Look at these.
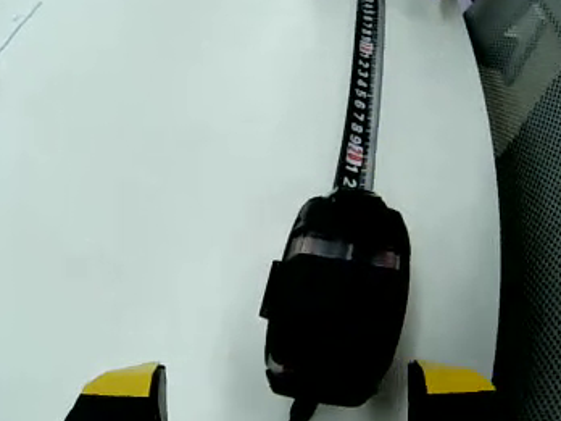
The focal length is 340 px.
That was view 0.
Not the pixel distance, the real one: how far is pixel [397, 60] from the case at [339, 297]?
21.6 cm
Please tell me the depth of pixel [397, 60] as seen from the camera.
24.1 cm
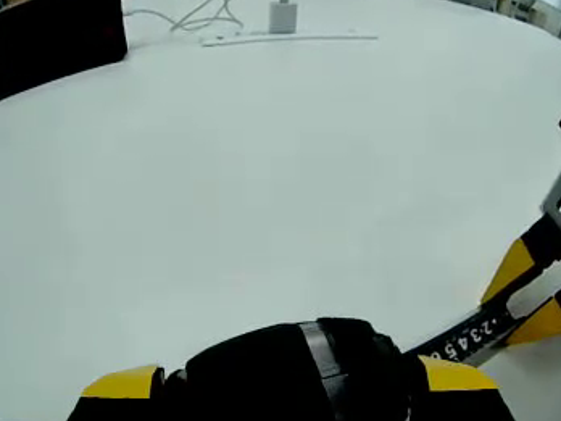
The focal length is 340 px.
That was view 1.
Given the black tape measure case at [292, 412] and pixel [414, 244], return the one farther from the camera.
pixel [414, 244]
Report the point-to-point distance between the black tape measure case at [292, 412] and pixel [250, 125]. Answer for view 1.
26.9 cm
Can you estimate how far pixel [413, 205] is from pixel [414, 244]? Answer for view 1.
3.8 cm
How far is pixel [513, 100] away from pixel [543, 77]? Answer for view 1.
27.1 cm
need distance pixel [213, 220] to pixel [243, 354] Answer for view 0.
7.8 cm
